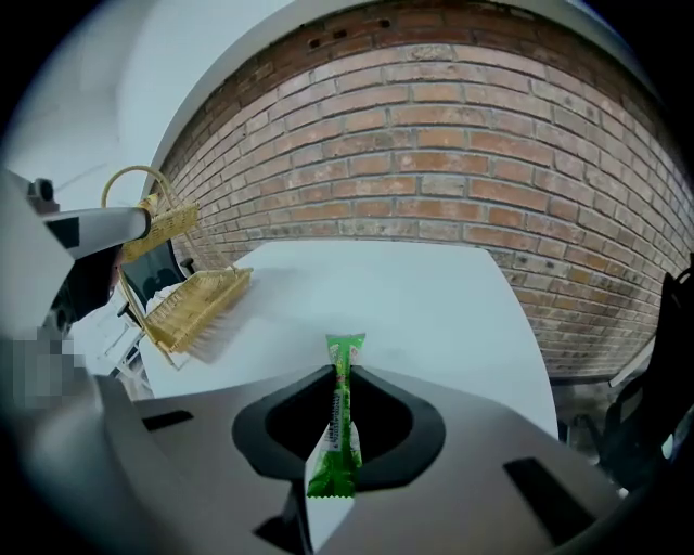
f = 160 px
**If you stretched a string from the spot at pixel (290, 286) straight to the slim green snack packet located at (339, 418), how long would it be? In millimeters, please.**
roughly 299 mm

**What's the camera's distance to the slim green snack packet located at (339, 418)? In millimeters, please.**
roughly 90 mm

**Work out how far the spot at pixel (290, 286) is from the camera's viewpoint. In millimeters, please.**
roughly 351 mm

**i need the depth for the spot at pixel (320, 188)
In millimeters, please.**
roughly 462 mm

